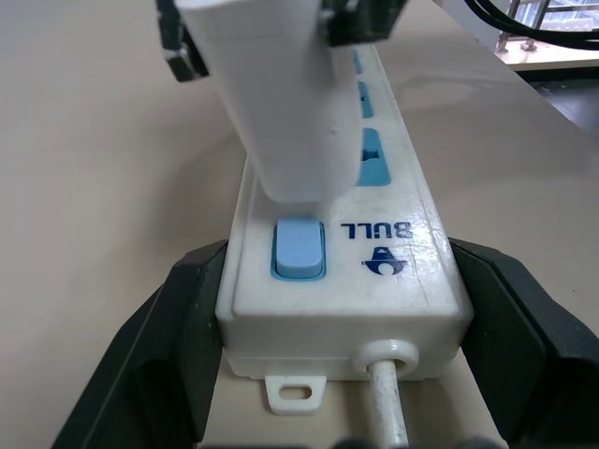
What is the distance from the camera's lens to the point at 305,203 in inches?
4.03

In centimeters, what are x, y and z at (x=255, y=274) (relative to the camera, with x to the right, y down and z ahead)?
(-1.0, 1.1, 8.6)

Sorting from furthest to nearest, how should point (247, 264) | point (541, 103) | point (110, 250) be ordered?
point (541, 103) → point (110, 250) → point (247, 264)

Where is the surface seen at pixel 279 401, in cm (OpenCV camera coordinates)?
(-0.5, 4.4, 9.2)

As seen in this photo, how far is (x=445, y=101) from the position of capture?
203 mm

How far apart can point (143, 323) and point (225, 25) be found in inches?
2.06

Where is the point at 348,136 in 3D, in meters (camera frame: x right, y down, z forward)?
(0.010, -0.019, 0.077)

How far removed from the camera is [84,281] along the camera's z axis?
119 millimetres

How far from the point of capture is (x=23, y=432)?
0.09 m

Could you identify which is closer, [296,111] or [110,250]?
[296,111]

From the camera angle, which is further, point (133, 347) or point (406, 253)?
point (406, 253)

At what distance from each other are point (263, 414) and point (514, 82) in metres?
0.23

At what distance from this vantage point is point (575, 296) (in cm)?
11.2

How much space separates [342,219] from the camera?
98 millimetres

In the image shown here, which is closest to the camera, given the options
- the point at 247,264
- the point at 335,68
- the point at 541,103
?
the point at 335,68

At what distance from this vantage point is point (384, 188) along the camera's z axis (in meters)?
0.11

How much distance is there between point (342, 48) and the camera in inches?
2.41

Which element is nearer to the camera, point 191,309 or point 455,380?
point 191,309

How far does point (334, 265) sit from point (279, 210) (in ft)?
0.08

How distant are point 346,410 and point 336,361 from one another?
1.4 cm

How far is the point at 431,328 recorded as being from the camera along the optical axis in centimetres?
8.1

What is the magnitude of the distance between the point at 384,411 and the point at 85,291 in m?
0.10

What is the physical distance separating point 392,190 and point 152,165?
0.11 metres
